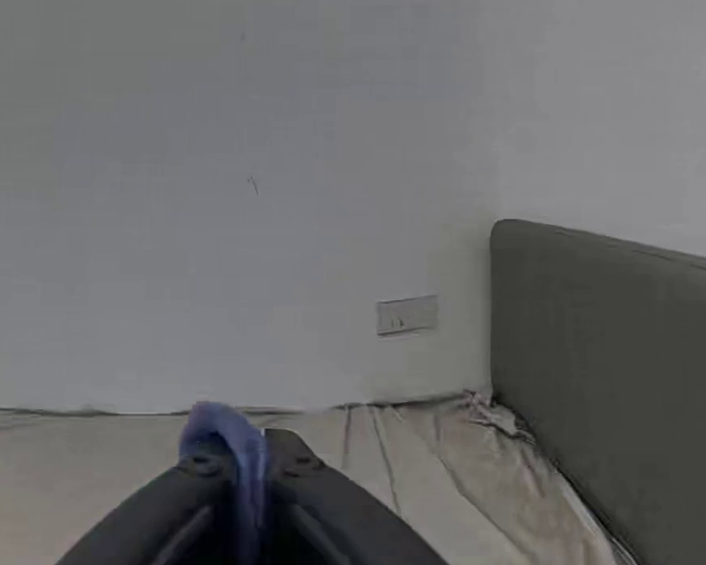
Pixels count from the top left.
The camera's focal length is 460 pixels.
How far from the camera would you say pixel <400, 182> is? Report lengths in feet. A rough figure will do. 4
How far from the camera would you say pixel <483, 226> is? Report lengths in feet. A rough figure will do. 4
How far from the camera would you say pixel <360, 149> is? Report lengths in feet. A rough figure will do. 4
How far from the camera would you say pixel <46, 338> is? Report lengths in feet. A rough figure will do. 4
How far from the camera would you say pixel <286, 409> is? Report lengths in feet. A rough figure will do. 4
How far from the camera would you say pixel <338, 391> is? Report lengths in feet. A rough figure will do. 4
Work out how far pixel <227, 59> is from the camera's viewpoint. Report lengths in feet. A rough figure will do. 4
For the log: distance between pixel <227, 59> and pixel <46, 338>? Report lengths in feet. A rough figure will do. 3
